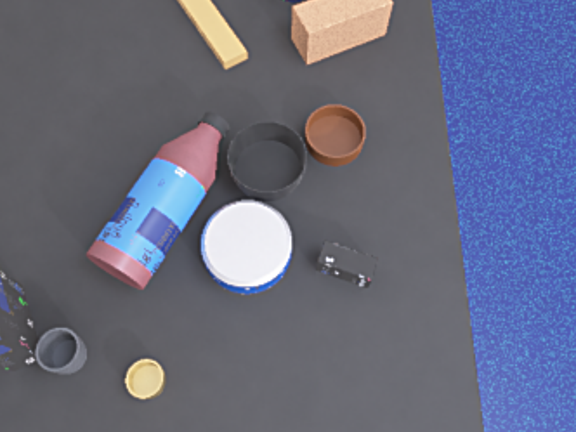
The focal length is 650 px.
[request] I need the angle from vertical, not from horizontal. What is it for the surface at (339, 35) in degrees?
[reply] 0
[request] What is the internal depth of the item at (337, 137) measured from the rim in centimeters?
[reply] 2
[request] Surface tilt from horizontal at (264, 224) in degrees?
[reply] 0
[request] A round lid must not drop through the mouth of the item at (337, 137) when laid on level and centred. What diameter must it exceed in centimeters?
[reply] 6
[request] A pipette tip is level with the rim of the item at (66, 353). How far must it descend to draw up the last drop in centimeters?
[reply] 3
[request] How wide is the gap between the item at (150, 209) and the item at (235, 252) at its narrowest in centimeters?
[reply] 2
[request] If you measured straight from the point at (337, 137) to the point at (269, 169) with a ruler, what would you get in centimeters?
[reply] 8
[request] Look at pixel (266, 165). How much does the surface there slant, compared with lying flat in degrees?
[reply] 0
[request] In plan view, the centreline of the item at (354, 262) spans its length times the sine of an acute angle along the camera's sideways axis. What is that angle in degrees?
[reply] 72
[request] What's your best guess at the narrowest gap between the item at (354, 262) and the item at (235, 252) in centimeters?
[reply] 3
